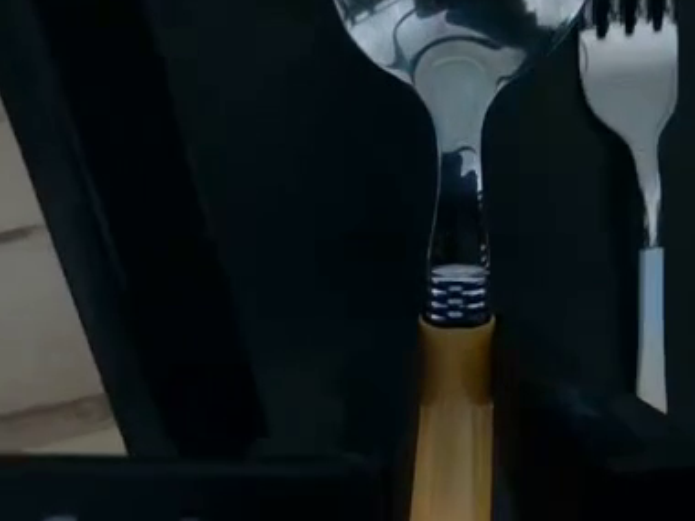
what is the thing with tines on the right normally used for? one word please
eating

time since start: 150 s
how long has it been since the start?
it's been 150 seconds since the start.

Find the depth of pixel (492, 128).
11.8 cm

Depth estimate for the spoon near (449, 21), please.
9.7 cm

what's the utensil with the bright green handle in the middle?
the handle of the utensil in the middle is actually a yellowish tan, not bright green.

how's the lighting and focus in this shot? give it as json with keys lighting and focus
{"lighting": "dim", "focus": "slightly soft"}

